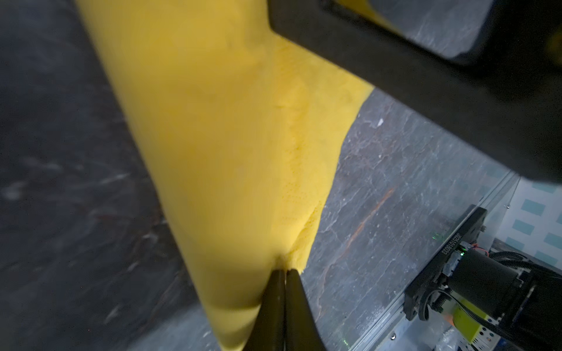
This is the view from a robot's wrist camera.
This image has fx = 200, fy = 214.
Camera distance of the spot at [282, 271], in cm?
9 centimetres

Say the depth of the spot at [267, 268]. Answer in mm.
84 millimetres

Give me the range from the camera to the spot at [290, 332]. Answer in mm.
61 millimetres

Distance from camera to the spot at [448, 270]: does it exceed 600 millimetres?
no

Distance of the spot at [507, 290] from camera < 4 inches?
no

